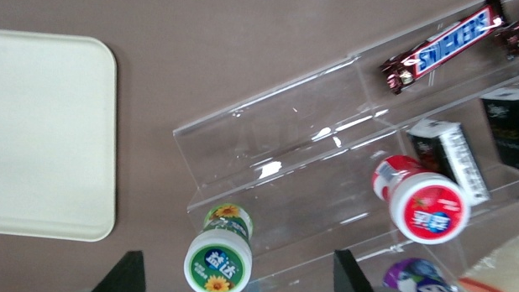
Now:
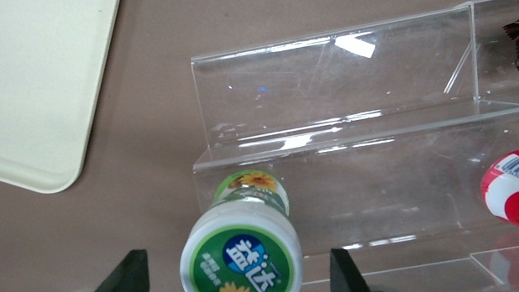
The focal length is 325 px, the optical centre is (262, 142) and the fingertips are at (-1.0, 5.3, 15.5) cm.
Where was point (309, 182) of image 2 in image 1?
[262, 203]
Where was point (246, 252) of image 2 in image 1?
[216, 258]
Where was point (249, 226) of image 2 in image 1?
[215, 244]
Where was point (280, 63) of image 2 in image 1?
[233, 121]
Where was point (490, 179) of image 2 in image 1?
[374, 180]
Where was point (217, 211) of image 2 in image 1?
[198, 239]
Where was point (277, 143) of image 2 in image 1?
[242, 177]
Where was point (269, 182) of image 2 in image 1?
[234, 210]
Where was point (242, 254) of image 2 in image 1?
[215, 259]
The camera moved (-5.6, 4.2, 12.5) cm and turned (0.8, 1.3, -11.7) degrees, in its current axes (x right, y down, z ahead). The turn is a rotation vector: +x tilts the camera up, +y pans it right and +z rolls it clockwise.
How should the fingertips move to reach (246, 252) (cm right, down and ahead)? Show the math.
Match in image 1: (216, 258)
Lens distortion: small
Without the rotation = (216, 258) rotated by (-0.8, -1.3, 11.7) degrees = (185, 251)
Disparity in x = 185 − 246 = -61 px
Pixels from centre = 185 − 262 = -77 px
Depth = (focal length × move right − pixels from centre × move ahead) ÷ disparity = (325 × (-5.6) − (-77) × 12.5) ÷ (-61) = (-1820 − (-962.5)) ÷ (-61) = -857.5 ÷ (-61) = 14.1 cm
Right of the camera = (x − centre x) × depth ÷ focal length = (246 − 262) × 14.1 ÷ 325 = -0.7 cm
Down from the camera = (y − centre y) × depth ÷ focal length = (252 − 142) × 14.1 ÷ 325 = 4.8 cm
Offset = (right, down, depth) − fingertips = (-0.7, 4.8, 14.1) − (-1.0, 5.3, 15.5) = (0.3, -0.5, -1.4) cm
Between the fingers? yes
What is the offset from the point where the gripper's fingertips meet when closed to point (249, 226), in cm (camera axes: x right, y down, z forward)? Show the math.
Match in image 1: (215, 244)
Lens distortion: small
Without the rotation = (215, 244) rotated by (-0.8, -1.3, 11.7) degrees = (187, 237)
Disparity in x = 187 − 249 = -62 px
Pixels from centre = 187 − 262 = -75 px
Depth = (focal length × move right − pixels from centre × move ahead) ÷ disparity = (325 × (-5.6) − (-75) × 12.5) ÷ (-62) = (-1820 − (-937.5)) ÷ (-62) = -882.5 ÷ (-62) = 14.2 cm
Right of the camera = (x − centre x) × depth ÷ focal length = (249 − 262) × 14.2 ÷ 325 = -0.6 cm
Down from the camera = (y − centre y) × depth ÷ focal length = (226 − 142) × 14.2 ÷ 325 = 3.7 cm
Offset = (right, down, depth) − fingertips = (-0.6, 3.7, 14.2) − (-1.0, 5.3, 15.5) = (0.4, -1.6, -1.3) cm
Between the fingers? maybe
